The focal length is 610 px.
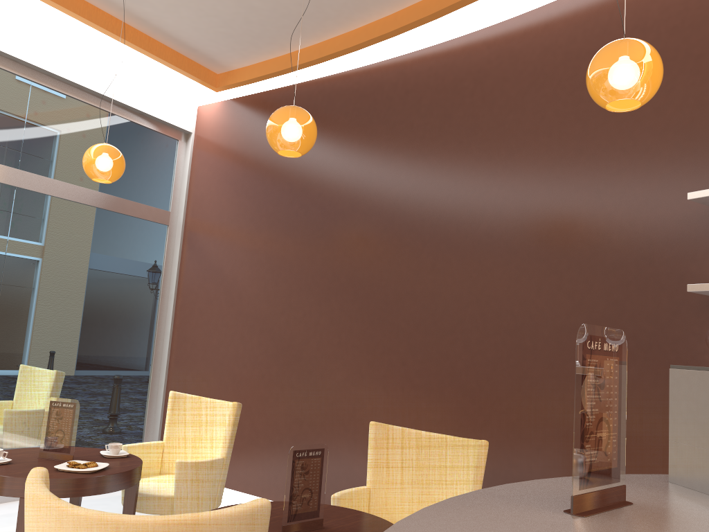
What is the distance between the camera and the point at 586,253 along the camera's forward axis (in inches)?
144

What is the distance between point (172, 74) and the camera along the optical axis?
5893 millimetres

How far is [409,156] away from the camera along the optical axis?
480cm

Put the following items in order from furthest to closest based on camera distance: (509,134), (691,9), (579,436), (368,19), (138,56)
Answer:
(138,56), (368,19), (509,134), (691,9), (579,436)

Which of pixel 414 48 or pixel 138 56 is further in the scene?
pixel 138 56

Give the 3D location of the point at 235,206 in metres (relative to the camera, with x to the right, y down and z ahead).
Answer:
(-1.15, -0.58, 5.92)

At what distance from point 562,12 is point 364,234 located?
212 cm

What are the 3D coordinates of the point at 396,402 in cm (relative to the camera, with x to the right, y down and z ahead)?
(31, 101, 453)

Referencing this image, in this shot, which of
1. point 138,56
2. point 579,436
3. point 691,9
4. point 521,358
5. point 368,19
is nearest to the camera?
point 579,436

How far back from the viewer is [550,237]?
386 centimetres

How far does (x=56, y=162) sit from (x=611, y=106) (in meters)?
4.48

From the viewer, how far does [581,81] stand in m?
3.85

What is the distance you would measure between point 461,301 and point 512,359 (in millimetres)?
565

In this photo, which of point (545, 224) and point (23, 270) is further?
point (23, 270)

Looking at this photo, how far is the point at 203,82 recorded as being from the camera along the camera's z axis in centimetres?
596

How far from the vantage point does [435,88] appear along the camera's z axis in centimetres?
472

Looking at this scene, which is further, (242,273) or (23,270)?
(242,273)

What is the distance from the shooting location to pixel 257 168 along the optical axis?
5826 mm

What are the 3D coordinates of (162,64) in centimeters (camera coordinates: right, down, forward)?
(-176, -185, 563)

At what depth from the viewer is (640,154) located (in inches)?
137

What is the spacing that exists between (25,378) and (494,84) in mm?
4333

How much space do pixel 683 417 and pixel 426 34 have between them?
12.4 ft

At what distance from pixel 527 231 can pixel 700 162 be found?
3.58 feet
